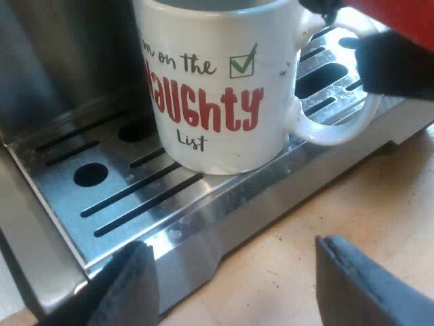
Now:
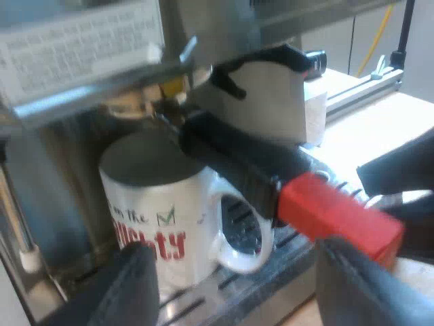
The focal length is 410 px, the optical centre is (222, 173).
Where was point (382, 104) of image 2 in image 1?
out of view
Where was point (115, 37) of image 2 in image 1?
out of view
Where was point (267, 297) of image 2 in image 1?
[280, 178]
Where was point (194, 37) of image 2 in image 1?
out of view
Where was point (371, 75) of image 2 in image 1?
out of view
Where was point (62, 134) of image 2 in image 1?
out of view
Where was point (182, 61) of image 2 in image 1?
out of view
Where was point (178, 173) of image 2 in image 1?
out of view
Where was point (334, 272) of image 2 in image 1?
on the gripper
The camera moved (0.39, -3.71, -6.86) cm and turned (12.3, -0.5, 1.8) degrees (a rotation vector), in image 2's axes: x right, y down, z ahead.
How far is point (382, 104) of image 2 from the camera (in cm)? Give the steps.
In image 1: out of view, so can't triangulate
Depth ≈ 66.2 cm
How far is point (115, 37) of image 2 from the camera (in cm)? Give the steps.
In image 1: out of view, so can't triangulate
Depth ≈ 16.6 cm
